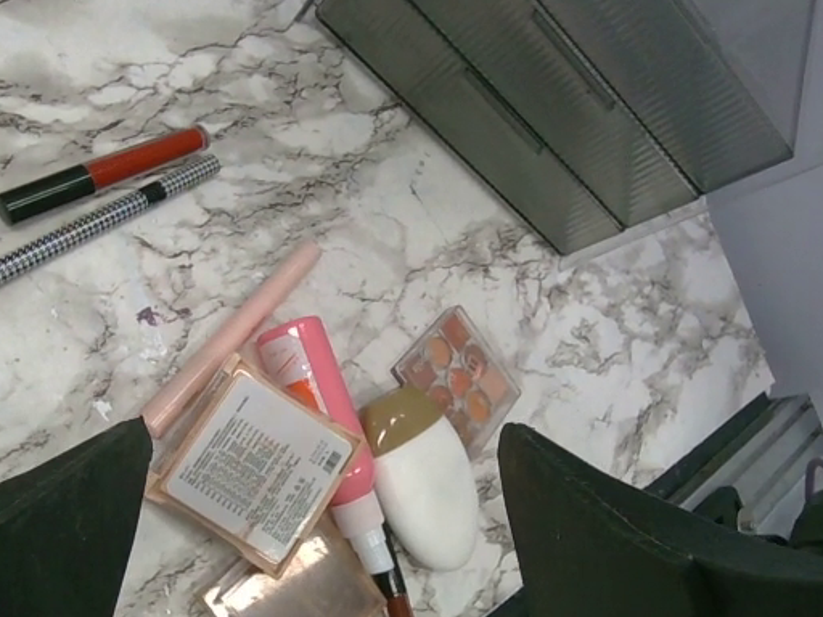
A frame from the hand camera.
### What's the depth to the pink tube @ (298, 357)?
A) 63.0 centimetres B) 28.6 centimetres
B

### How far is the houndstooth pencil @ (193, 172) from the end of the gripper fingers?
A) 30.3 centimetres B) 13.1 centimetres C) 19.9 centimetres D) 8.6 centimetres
C

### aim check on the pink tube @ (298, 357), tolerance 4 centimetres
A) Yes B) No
B

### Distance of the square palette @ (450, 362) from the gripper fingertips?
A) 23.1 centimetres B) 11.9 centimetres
A

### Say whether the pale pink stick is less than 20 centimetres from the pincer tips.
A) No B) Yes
B

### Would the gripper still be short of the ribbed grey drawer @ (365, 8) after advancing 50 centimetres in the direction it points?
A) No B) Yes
A

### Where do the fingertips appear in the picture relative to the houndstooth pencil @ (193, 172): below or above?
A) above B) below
B

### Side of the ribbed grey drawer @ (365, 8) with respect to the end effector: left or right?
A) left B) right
B

